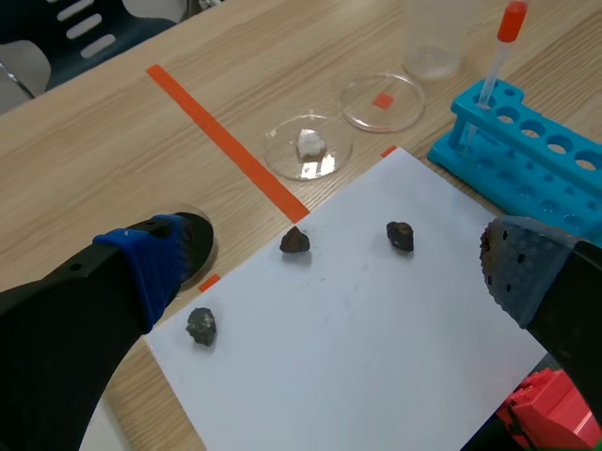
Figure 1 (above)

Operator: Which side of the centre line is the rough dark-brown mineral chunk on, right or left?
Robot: right
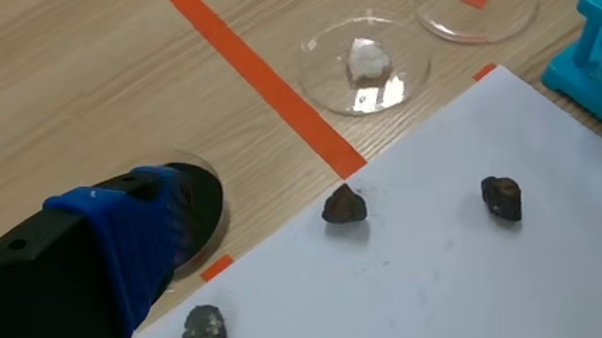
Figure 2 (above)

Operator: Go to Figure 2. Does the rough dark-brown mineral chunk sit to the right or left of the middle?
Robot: right
